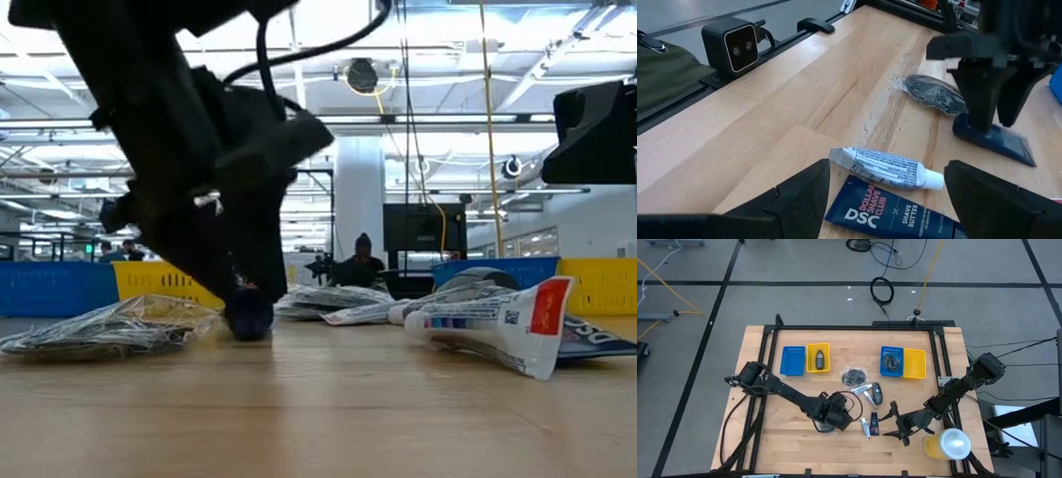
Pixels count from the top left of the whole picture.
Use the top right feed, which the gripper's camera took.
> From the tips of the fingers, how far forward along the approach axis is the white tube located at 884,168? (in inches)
2.4 inches.
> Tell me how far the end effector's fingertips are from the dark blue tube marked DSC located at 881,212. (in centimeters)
6.2 centimeters.
